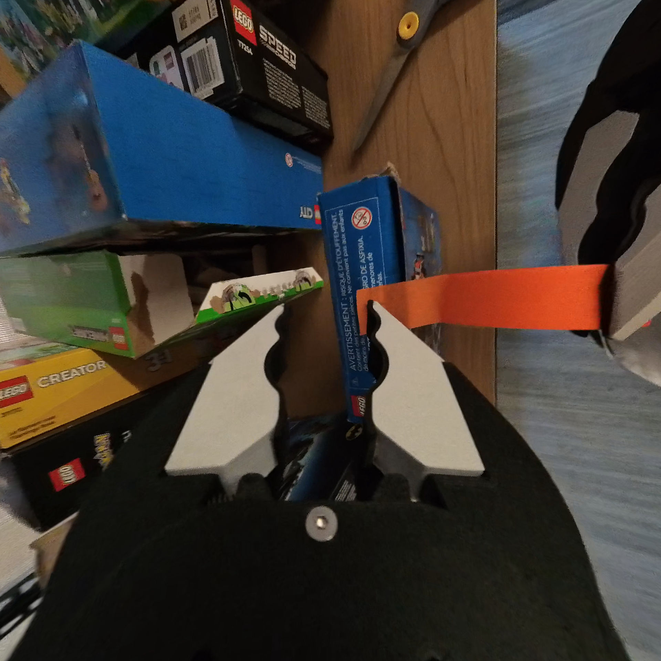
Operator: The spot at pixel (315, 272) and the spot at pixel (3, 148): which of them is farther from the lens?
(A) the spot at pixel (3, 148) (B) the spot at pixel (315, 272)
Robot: B
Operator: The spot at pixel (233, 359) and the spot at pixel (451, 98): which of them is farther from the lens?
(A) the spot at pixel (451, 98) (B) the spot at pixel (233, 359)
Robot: A
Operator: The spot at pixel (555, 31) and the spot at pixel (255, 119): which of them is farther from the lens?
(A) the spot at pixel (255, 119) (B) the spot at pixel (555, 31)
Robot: B
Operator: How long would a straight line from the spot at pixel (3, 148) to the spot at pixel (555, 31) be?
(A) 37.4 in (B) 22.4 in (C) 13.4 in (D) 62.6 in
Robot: D
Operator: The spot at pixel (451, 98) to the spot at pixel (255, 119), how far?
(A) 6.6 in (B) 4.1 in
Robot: A
